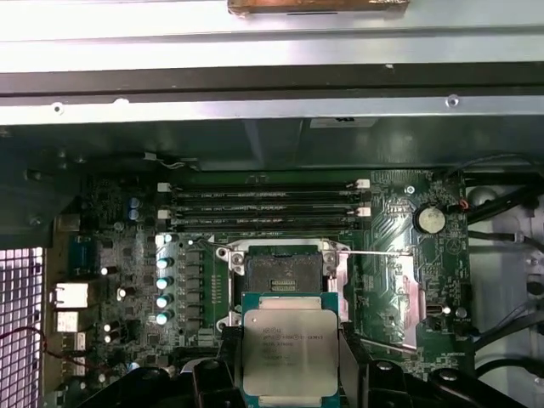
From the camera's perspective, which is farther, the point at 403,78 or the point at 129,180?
the point at 129,180

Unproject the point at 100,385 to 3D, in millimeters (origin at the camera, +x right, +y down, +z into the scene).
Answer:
(-128, 135, 252)

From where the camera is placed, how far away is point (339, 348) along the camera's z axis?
0.147m

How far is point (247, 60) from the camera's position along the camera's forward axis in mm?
292

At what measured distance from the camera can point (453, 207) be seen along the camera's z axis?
25.8 cm

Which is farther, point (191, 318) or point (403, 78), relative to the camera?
point (191, 318)

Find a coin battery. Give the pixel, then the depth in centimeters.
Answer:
[429,219], 25.5 centimeters

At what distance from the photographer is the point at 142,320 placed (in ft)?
0.850

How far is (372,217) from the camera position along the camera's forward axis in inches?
10.30

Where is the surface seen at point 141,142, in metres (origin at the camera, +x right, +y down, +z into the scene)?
(-0.074, -0.037, 0.192)

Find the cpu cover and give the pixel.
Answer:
(405, 297)

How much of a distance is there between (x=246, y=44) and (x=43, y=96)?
21.1 cm

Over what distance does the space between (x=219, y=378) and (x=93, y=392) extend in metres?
0.210

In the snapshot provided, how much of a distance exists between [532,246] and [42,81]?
0.337 metres

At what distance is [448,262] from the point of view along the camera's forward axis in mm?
258

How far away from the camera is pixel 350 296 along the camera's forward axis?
257 mm

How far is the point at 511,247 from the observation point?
27.2cm

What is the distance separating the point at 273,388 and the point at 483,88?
14.5 cm

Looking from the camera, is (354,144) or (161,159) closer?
(354,144)
